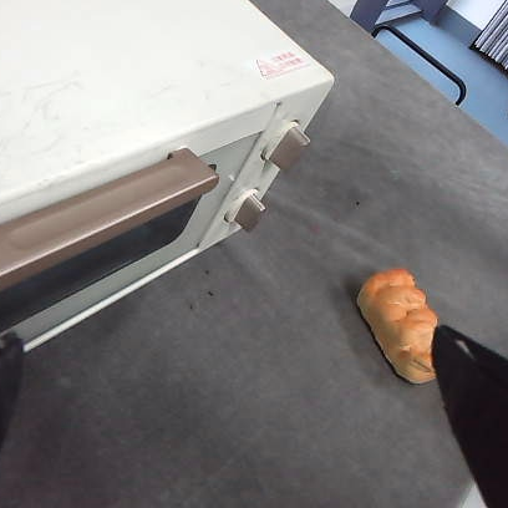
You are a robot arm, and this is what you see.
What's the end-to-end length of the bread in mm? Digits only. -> 104
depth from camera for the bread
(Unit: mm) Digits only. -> 508
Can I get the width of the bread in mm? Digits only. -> 56
